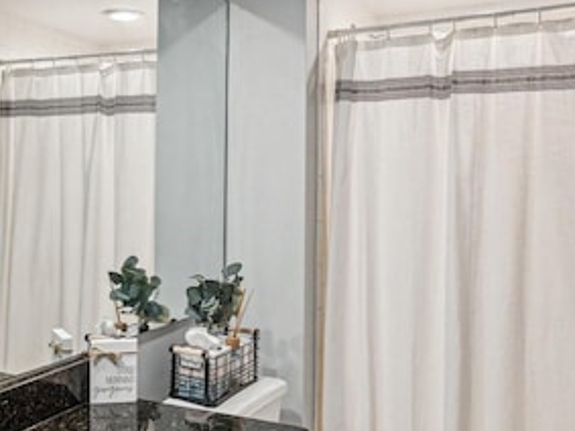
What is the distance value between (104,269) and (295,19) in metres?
1.14

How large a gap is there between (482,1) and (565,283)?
1488 millimetres

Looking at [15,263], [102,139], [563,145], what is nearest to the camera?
[15,263]

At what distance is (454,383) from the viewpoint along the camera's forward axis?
2.42m

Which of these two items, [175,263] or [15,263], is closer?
[15,263]

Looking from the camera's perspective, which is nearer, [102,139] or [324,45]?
[102,139]

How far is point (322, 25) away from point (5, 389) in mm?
1736

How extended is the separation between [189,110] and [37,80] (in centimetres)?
73

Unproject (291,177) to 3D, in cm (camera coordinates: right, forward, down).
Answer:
(1, 242, -14)

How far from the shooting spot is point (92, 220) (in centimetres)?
190

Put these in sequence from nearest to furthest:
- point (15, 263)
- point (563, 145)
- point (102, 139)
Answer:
1. point (15, 263)
2. point (102, 139)
3. point (563, 145)

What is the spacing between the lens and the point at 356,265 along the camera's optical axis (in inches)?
101

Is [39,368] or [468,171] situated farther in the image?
[468,171]

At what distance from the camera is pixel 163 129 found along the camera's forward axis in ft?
7.14

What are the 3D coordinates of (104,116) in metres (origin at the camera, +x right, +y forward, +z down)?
(-0.56, 1.97, -0.30)

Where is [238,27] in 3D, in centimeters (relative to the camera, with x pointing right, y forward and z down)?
(-19, 249, -71)

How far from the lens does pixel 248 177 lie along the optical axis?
247cm

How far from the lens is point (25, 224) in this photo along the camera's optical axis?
161 cm

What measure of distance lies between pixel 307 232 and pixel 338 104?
0.51 m

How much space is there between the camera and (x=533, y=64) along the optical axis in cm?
237

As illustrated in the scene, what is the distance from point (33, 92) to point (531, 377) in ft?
6.07

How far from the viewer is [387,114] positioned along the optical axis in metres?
2.53

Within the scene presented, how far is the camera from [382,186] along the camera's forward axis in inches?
99.6
